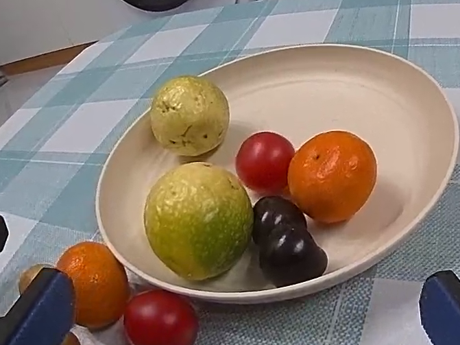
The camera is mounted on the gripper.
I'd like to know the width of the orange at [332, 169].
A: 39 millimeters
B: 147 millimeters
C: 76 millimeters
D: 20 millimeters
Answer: A: 39 millimeters
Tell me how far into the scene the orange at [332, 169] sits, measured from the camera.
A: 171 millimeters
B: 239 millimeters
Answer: A: 171 millimeters
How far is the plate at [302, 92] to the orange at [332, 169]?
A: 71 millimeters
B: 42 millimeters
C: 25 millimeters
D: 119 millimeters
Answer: D: 119 millimeters
